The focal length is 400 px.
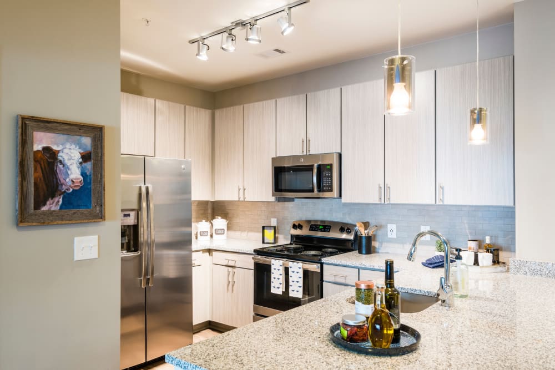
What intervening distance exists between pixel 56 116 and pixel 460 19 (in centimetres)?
270

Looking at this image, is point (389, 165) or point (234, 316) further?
point (234, 316)

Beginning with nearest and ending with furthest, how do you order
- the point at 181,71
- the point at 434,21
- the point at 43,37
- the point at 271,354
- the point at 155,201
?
the point at 271,354, the point at 43,37, the point at 434,21, the point at 155,201, the point at 181,71

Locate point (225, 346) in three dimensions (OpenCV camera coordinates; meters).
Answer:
(-0.18, 0.55, 1.35)

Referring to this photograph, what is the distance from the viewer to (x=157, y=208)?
136 inches

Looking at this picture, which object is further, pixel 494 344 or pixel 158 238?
pixel 158 238

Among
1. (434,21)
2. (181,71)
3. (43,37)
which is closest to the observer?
(43,37)

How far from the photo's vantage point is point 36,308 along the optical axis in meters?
1.95

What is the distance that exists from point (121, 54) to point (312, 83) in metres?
1.82

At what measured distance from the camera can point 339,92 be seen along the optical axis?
3.59 m

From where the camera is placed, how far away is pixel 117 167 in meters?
2.28

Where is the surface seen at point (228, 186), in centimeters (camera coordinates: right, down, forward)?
(-54, 1, 445)

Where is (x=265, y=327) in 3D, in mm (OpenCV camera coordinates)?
(-48, 548, 1540)

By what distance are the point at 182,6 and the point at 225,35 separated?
567mm

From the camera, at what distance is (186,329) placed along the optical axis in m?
3.65

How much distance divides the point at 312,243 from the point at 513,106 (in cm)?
212

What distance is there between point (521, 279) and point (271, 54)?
2.59 metres

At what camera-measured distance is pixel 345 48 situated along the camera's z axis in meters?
3.44

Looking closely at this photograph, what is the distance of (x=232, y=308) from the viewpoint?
3.96m

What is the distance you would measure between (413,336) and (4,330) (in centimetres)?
180

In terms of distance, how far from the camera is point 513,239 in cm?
296

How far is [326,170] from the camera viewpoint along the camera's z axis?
3596 mm

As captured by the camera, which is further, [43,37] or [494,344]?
[43,37]
